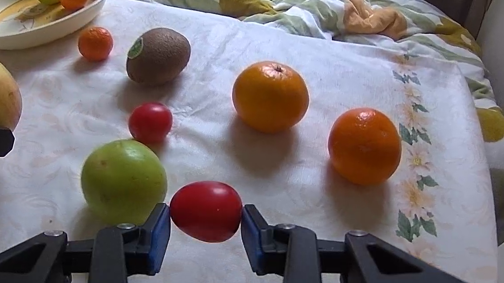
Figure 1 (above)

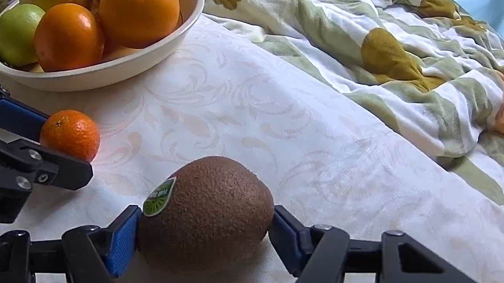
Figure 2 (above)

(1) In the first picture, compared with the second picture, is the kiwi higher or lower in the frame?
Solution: Higher.
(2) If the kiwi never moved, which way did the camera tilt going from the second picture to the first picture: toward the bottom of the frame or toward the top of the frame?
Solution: Toward the bottom of the frame.
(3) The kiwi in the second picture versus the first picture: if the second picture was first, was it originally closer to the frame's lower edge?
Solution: Yes.
